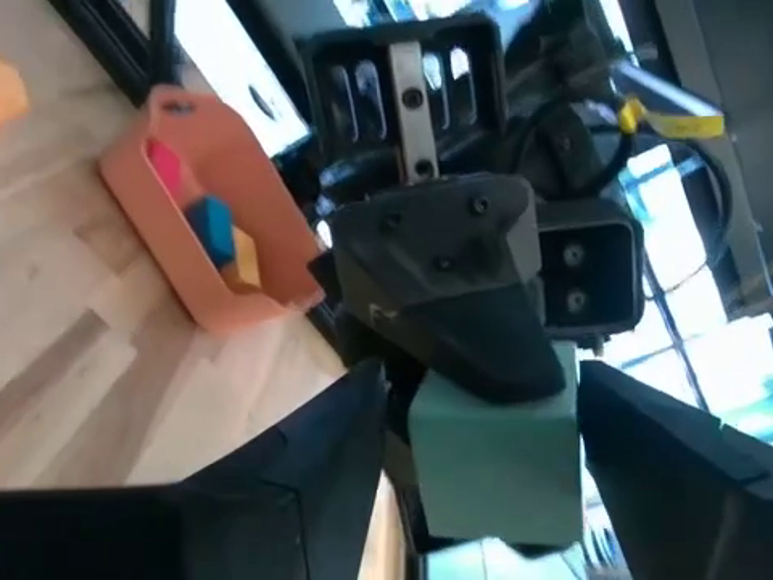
Euclidean distance to the green block from fingertips:
0.016 m
